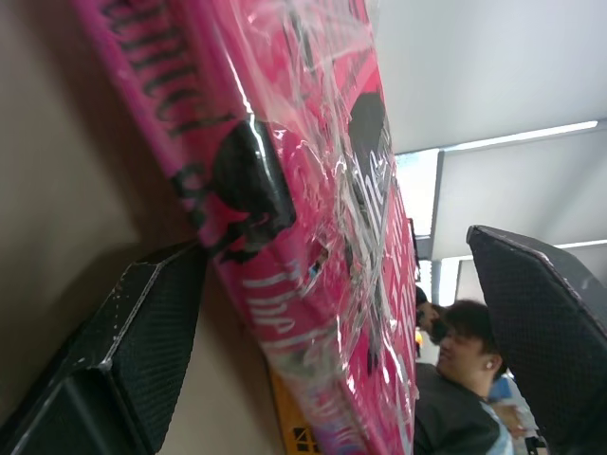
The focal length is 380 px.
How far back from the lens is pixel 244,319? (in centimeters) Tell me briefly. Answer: Looks like 9 cm.
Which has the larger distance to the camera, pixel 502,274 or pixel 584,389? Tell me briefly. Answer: Pixel 502,274 is more distant.
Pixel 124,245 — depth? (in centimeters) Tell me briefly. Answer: Pixel 124,245 sits about 8 cm away.
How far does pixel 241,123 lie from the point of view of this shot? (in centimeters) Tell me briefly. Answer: Roughly 7 cm from the viewpoint.
